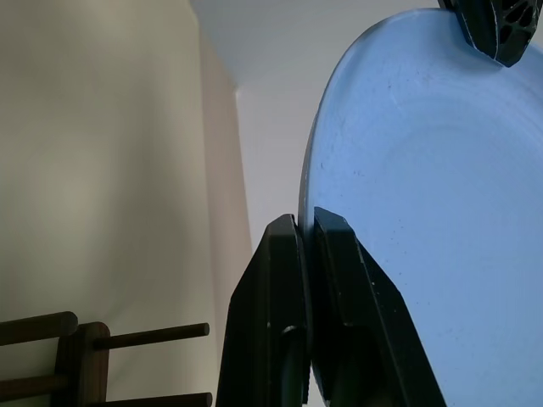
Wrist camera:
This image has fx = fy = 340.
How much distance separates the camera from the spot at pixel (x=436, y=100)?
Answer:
about 14.2 centimeters
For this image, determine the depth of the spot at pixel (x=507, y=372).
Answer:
about 12.3 centimeters
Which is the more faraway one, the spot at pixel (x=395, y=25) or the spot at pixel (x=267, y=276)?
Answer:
the spot at pixel (x=395, y=25)
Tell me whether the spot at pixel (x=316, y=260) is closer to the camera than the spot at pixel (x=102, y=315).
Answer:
yes
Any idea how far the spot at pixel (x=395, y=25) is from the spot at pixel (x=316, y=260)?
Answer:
about 10.3 centimeters
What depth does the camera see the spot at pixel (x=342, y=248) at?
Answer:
about 7.3 centimeters
